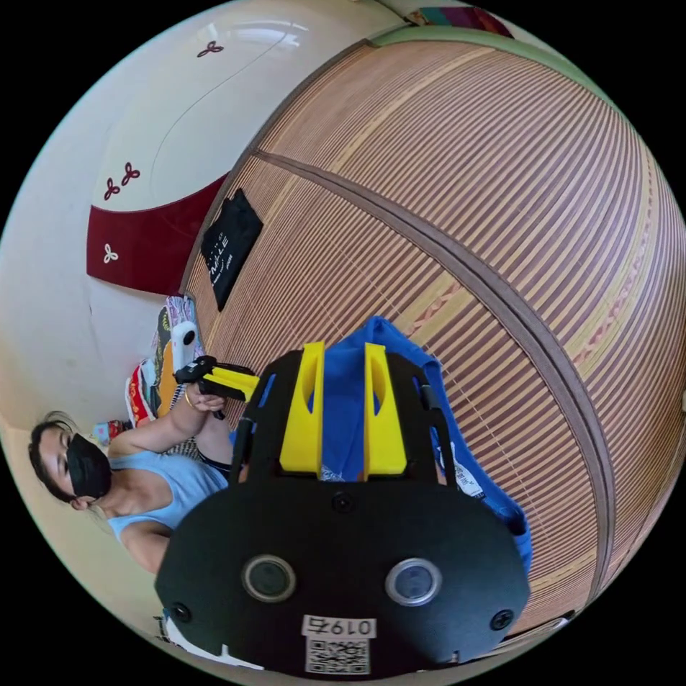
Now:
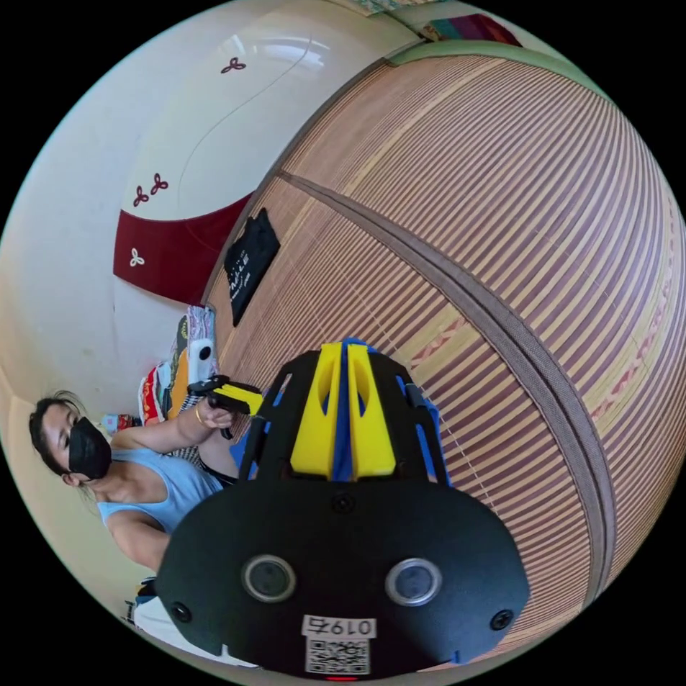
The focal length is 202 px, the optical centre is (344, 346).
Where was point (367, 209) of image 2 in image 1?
[357, 186]
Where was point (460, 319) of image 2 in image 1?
[455, 284]
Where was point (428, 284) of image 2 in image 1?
[424, 254]
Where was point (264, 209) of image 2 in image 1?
[241, 190]
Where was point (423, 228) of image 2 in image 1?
[416, 204]
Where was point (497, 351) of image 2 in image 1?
[489, 310]
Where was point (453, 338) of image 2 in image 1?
[451, 301]
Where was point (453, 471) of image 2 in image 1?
[461, 419]
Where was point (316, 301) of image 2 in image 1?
[311, 275]
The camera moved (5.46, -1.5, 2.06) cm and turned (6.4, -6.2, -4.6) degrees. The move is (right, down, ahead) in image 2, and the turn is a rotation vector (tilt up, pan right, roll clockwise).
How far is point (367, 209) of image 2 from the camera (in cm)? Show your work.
Same point in image 1: (357, 186)
Lens distortion: too large to triangulate
Estimated depth ≈ 42.4 cm
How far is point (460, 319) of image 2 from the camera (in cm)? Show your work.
Same point in image 1: (455, 284)
Lens distortion: too large to triangulate
Estimated depth ≈ 26.1 cm
